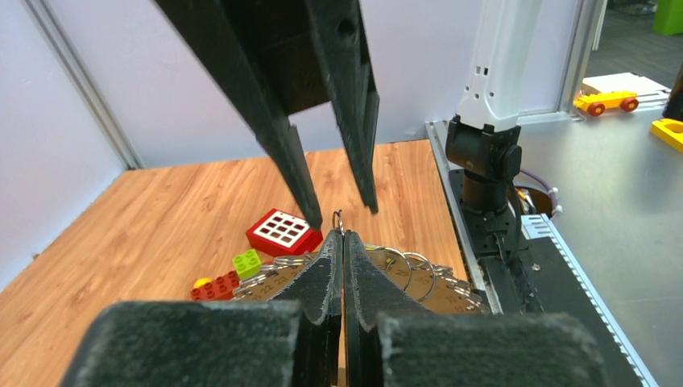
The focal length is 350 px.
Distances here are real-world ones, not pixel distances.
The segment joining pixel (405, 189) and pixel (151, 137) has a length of 0.631m.
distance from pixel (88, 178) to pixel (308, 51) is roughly 0.791m
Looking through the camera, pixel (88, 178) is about 0.748m away.
